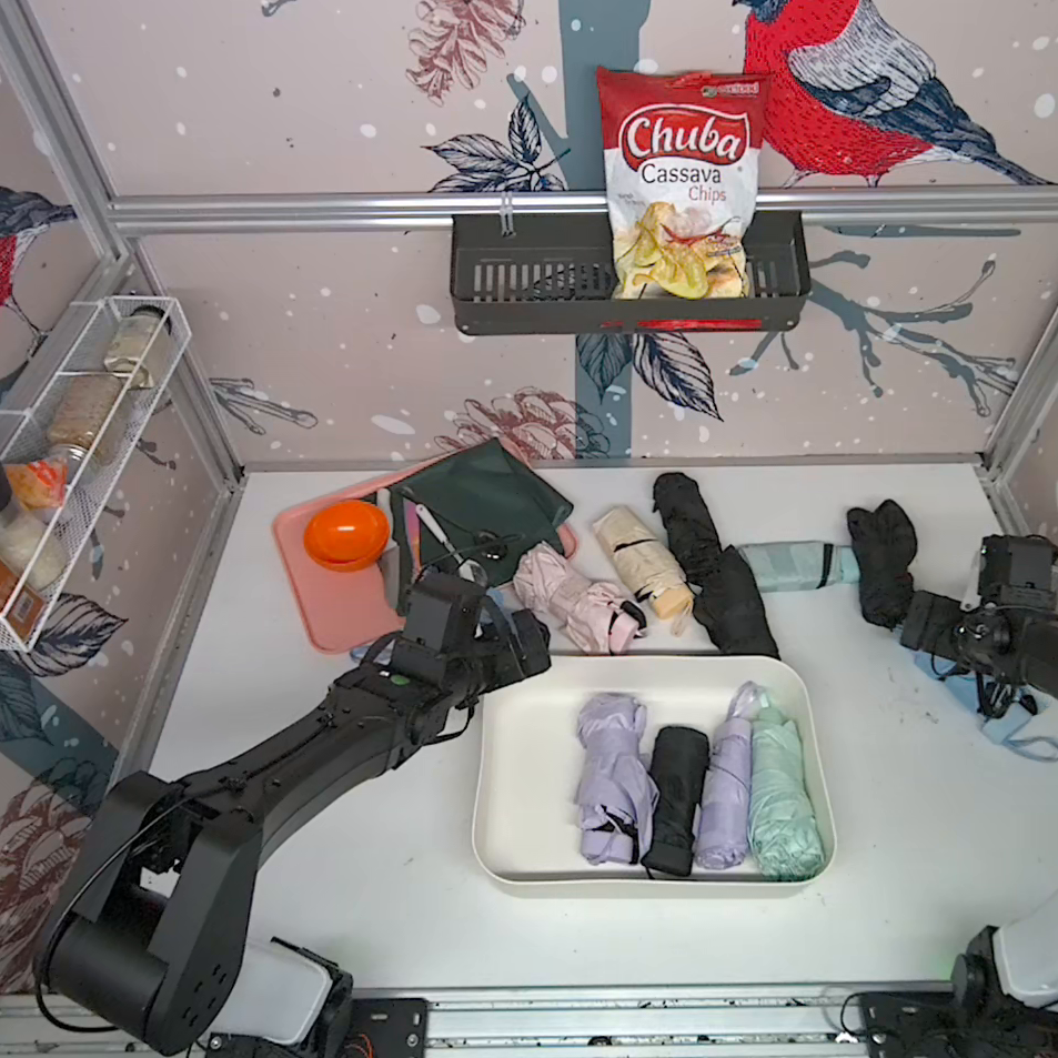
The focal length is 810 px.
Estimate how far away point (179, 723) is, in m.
0.971
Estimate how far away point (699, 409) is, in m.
1.232
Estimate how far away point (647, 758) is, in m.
0.903
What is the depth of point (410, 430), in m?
1.237
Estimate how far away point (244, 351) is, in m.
1.130
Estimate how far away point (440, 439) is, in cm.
125.1
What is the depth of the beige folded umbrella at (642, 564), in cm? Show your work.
Physical size ≈ 18.3 cm
Endpoints: (601, 513), (684, 616)
Size in the image = √((684 - 601)² + (616 - 513)²) = 132 px
Depth = focal length × physical size / size in the image = 810 × 18.3 / 132 = 112.3 cm
